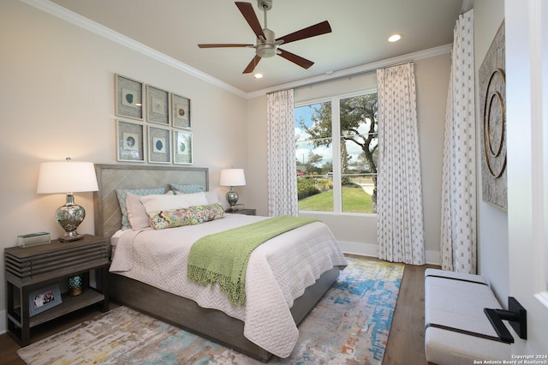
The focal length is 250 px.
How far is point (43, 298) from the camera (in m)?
2.203
